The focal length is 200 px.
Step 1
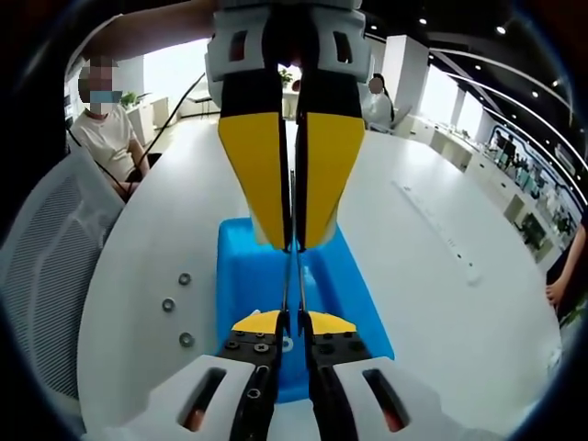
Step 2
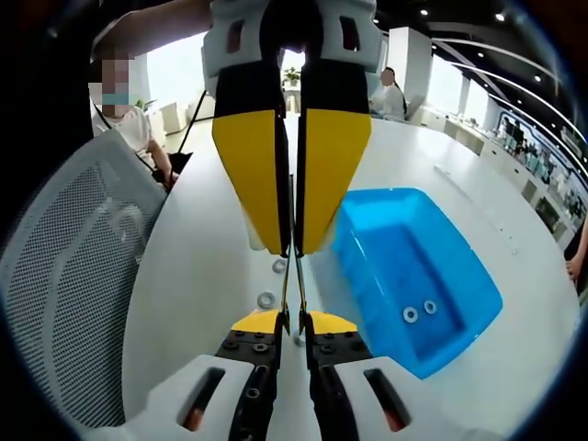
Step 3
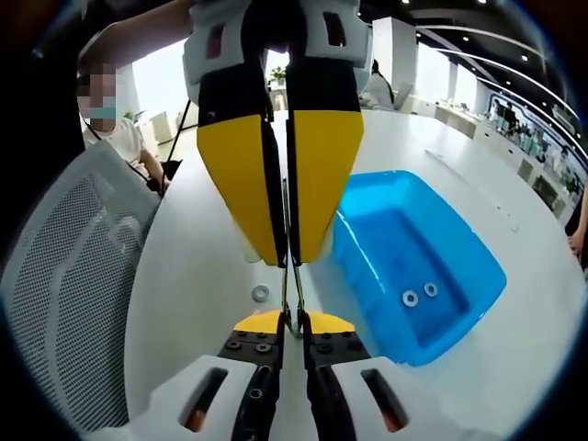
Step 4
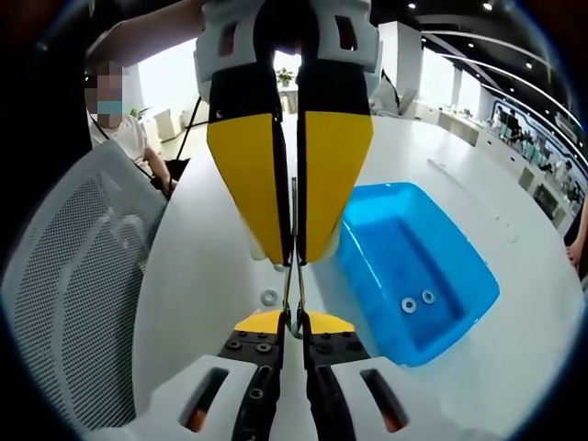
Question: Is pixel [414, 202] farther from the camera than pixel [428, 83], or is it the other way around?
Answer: I'd go with pixel [428, 83].

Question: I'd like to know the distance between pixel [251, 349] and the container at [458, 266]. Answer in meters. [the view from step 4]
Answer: My estimate is 0.197 metres.

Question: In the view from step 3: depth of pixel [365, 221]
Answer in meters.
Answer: 0.206 metres or so.

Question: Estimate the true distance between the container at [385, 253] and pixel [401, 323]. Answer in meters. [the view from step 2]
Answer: Just about 0.080 metres.

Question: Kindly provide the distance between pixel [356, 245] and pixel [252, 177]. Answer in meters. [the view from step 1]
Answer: They're about 0.222 metres apart.

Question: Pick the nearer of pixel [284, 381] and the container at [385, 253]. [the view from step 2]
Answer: Pixel [284, 381] is closer.

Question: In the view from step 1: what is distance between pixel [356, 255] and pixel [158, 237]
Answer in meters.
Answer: Just about 0.274 metres.

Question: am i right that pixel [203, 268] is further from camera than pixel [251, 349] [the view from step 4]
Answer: yes

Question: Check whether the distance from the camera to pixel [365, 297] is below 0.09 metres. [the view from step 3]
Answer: no

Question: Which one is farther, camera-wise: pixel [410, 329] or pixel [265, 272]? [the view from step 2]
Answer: Pixel [265, 272].

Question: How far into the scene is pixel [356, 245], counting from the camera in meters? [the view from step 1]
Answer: Roughly 0.255 metres.

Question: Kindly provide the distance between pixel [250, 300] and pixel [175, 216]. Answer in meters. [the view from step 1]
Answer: I'd say 0.182 metres.

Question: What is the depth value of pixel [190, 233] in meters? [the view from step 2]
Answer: Roughly 0.210 metres.

